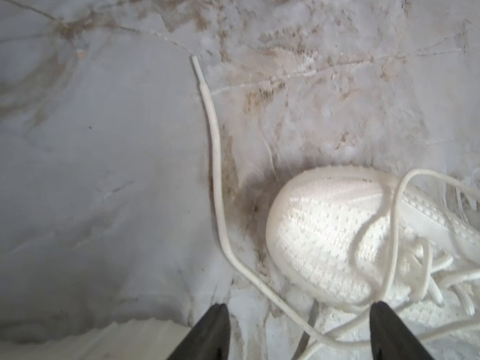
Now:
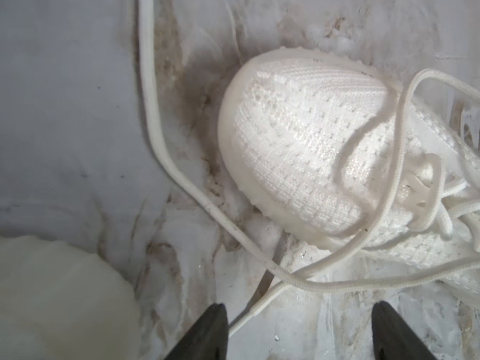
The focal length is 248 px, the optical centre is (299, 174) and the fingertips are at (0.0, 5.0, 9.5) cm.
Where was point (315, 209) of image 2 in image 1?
[337, 288]
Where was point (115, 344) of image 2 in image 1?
out of view
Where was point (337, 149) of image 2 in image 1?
[349, 239]
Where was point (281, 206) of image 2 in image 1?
[312, 286]
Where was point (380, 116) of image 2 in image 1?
[379, 213]
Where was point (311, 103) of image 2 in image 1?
[327, 211]
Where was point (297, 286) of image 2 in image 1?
[328, 344]
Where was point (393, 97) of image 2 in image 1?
[388, 195]
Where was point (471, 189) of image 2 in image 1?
[460, 260]
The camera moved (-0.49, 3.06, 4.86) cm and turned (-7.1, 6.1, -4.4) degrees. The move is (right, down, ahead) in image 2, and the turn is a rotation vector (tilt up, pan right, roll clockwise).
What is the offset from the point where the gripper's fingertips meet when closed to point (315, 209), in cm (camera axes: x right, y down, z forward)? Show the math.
Same point in image 1: (337, 288)
Lens distortion: small, but non-square pixels can throw off triangulation
Estimated depth ≈ 10.3 cm
Right of the camera ≈ 0.7 cm
Down from the camera ≈ 1.3 cm
Offset = (right, down, depth) - fingertips = (0.7, 1.3, 10.3) - (0.0, 5.0, 9.5) = (0.7, -3.7, 0.8) cm
Would the fingertips close on that exact spot? no
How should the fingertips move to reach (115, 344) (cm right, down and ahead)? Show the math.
Same point in image 1: out of view, so can't triangulate
Estimated depth ≈ 8.9 cm
Right of the camera ≈ -6.7 cm
Down from the camera ≈ 5.7 cm
Offset = (right, down, depth) - fingertips = (-6.7, 5.7, 8.9) - (0.0, 5.0, 9.5) = (-6.7, 0.7, -0.6) cm
Would the fingertips close on that exact spot? no
